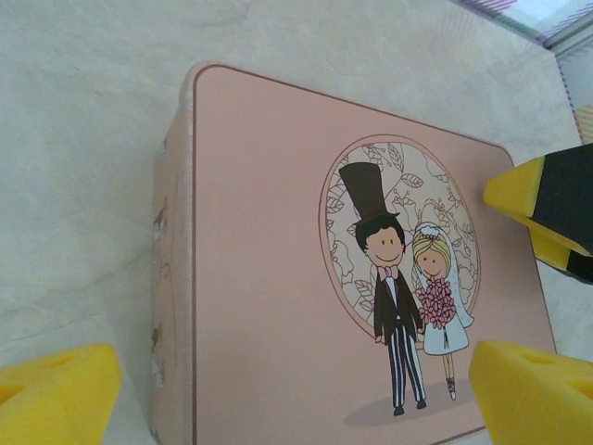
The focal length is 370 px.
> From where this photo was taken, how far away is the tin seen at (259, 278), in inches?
5.7 inches.
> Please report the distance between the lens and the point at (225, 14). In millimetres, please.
279 millimetres.
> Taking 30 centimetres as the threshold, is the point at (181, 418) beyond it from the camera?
No.
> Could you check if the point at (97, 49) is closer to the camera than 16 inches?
Yes.
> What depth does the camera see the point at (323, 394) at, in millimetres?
146 millimetres.
